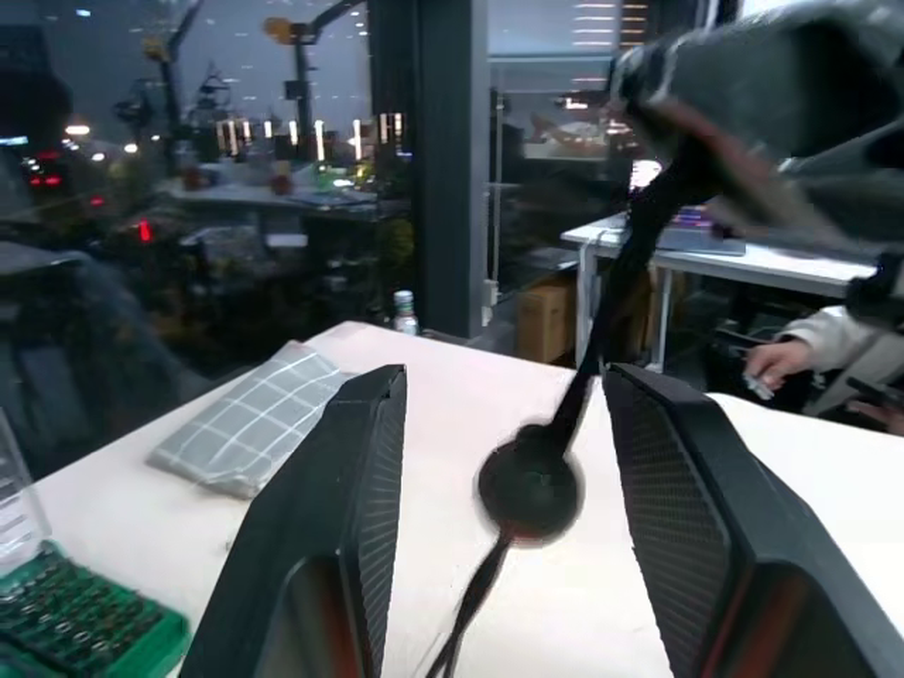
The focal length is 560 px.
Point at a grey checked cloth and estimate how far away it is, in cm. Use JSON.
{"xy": [236, 444], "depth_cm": 52.2}
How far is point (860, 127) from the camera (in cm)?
8.9
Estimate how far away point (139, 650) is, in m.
0.326
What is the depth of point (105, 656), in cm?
32.2
